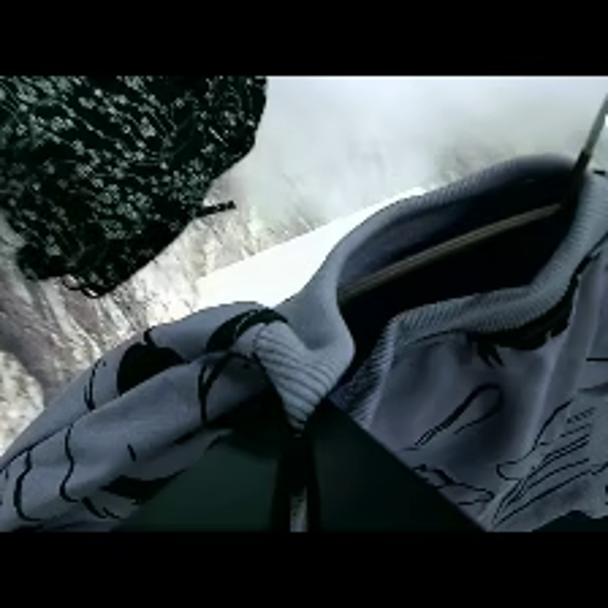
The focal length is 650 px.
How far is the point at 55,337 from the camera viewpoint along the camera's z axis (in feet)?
1.966

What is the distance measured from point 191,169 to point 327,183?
0.457 feet

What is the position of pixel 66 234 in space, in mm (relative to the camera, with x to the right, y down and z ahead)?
(-193, -70, 578)

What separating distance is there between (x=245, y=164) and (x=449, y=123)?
219mm

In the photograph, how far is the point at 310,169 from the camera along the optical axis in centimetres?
66.3

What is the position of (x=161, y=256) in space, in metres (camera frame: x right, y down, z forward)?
(-0.118, -0.055, 0.629)

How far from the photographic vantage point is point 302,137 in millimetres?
674

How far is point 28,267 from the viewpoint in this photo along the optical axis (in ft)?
1.983

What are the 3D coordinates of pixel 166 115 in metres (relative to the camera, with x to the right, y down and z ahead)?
(-0.108, -0.184, 0.603)

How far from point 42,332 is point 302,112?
0.343 metres

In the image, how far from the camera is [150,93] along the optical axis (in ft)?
1.967

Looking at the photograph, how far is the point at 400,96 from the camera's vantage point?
0.693 metres

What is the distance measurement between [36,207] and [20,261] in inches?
2.42

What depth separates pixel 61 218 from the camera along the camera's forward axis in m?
0.574

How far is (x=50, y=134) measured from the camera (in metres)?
0.557

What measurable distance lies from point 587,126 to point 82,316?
552mm

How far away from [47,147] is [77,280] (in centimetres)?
12.2

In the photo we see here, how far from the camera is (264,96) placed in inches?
26.52
